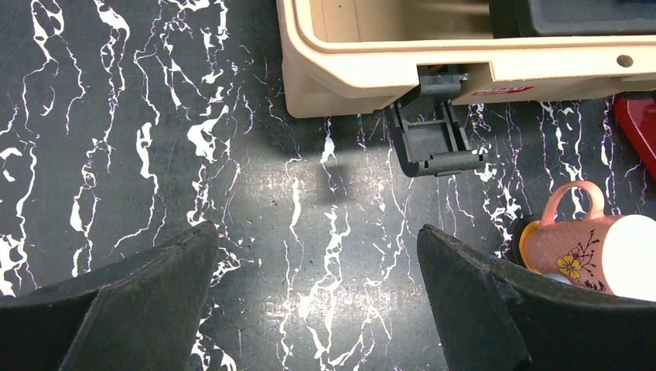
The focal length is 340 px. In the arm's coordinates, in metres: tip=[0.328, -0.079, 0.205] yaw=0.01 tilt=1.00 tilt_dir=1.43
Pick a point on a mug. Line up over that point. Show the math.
Mug: at (595, 249)
Going straight down, the gripper lands at: (275, 225)
Offset right in the picture ~ 0.274 m
Offset up in the picture ~ -0.020 m
Picture right, in the arm's axes = (cos(yaw), sin(yaw)) = (cos(0.01), sin(0.01)) = (1.000, 0.010)
Picture up, in the arm's axes = (-sin(yaw), cos(yaw)) = (-0.010, 1.000)
Move = offset right * picture right + offset up * picture up = 0.274 * (1.000, 0.010) + (-0.020) * (-0.010, 1.000) = (0.274, -0.017) m
Target = tip + move = (0.328, -0.079) + (0.274, -0.017) = (0.602, -0.096) m
Length of the move = sqrt(0.274**2 + (-0.017)**2) = 0.275 m
Already lined up (within 0.02 m)? 0.275 >= 0.02, so no
